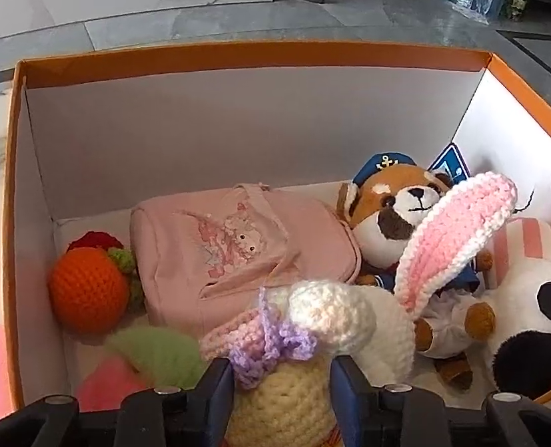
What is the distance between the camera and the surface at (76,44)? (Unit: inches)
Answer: 47.4 in
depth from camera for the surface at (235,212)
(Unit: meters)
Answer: 0.263 m
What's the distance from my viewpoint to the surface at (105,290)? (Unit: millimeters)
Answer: 226 mm
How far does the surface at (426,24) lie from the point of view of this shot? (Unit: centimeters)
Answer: 167.3 cm
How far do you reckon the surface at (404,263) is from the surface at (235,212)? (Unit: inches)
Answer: 3.7 in
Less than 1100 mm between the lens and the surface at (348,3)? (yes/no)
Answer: No
